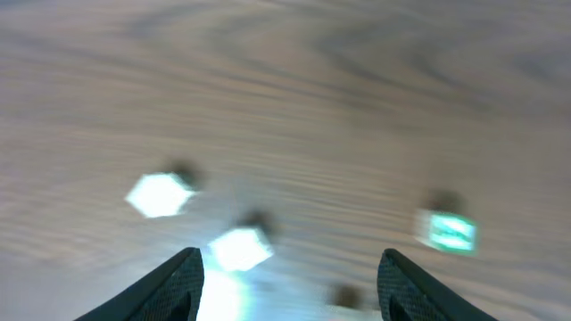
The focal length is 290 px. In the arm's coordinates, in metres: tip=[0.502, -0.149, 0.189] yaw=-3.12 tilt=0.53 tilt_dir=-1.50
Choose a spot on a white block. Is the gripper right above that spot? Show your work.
White block: pixel (159, 194)
Where the gripper would land: (292, 209)
Gap right in the image ≈ -0.125 m
Gap up in the image ≈ 0.014 m
Image right, in the arm's axes = (cos(yaw), sin(yaw)) = (cos(-3.12), sin(-3.12)) = (-1.000, -0.022)
Image up, in the arm's axes = (-sin(yaw), cos(yaw)) = (0.022, -1.000)
Move = gap right × image right + gap up × image up = -0.125 × (-1.000, -0.022) + 0.014 × (0.022, -1.000) = (0.125, -0.011) m
New position = tip + move = (0.502, -0.149) + (0.125, -0.011) = (0.627, -0.160) m
Length of the move = √(0.125² + (-0.011)²) = 0.125 m
Lined up (within 0.02 m)? 0.125 ≥ 0.02, so no
